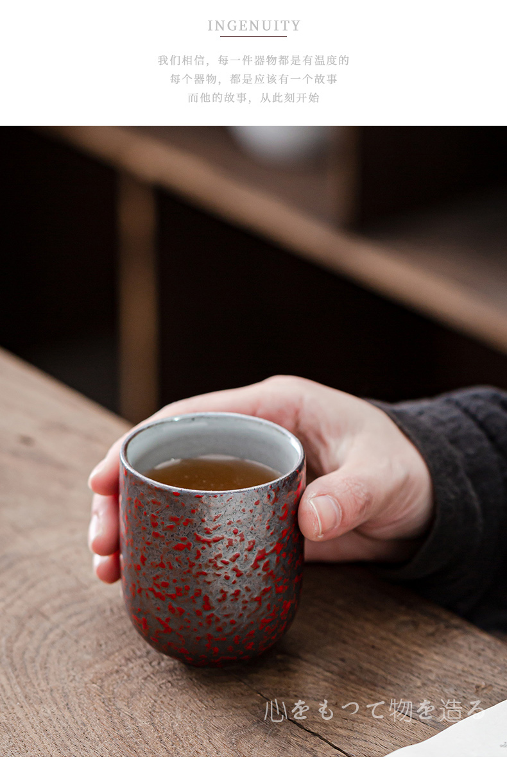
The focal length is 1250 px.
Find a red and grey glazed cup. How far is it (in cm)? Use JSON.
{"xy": [210, 540], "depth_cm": 49.0}
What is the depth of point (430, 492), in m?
0.596
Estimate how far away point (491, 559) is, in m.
0.627
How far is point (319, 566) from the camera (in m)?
0.610
